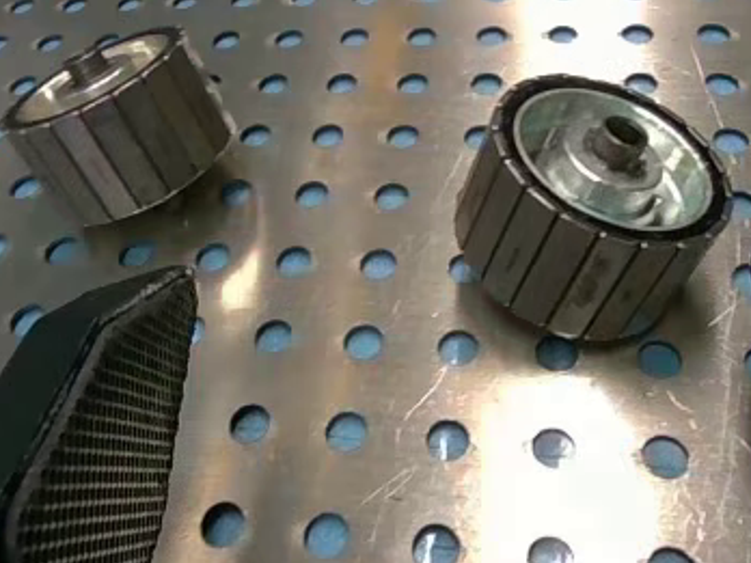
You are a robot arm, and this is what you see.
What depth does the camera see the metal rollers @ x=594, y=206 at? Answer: approx. 11.8 centimetres
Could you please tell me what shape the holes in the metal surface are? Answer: Round
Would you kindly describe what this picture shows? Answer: Two metal cylindrical parts with segmented sides rest on a shiny perforated metal surface, with a black textured gripper finger at the lower left.
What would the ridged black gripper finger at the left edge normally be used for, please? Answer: Gripping and holding objects
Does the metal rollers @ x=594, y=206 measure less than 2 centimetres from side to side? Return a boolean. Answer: false
